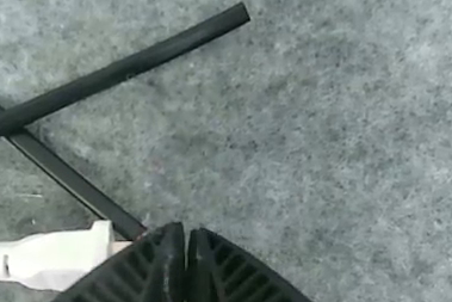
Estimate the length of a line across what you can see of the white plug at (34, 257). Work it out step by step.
Real size: about 1.3 cm
Opposite edges: (30, 235), (40, 289)
Apparent size = sqrt((40 - 30)^2 + (289 - 235)^2) = 55 px
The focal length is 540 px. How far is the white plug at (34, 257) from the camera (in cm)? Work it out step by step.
Distance = focal length * real size / apparent size = 540 * 1.3 / 55 = 12.8 cm
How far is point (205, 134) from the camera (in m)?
0.144
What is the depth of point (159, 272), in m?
0.110
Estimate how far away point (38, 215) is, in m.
0.141
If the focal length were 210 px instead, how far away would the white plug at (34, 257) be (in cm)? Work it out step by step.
Distance = focal length * real size / apparent size = 210 * 1.3 / 55 = 5.0 cm
